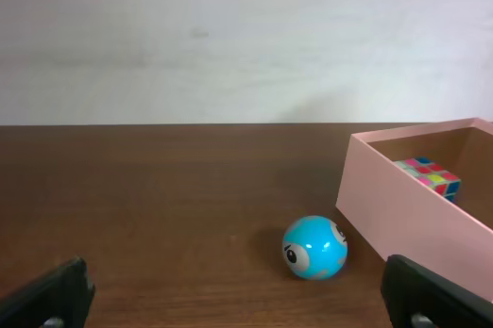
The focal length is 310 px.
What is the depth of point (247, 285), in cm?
28.8
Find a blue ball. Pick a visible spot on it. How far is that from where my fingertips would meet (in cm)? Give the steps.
Where the fingertips would meet: pixel (237, 273), depth: about 9.5 cm
Blue ball: pixel (315, 245), depth: about 26.5 cm
Forward = object depth - fingertip depth = 26.5 - 9.5 = 17.0 cm
Right of the fingertips: about 6.6 cm
Down from the fingertips: about 3.6 cm
Straight-line distance = sqrt(forward^2 + right^2 + down^2) = sqrt(17.0^2 + 6.6^2 + 3.6^2) = 18.6 cm
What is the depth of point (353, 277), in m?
0.297
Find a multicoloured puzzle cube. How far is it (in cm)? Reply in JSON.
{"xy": [431, 173], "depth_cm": 35.2}
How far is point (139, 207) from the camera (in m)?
0.386
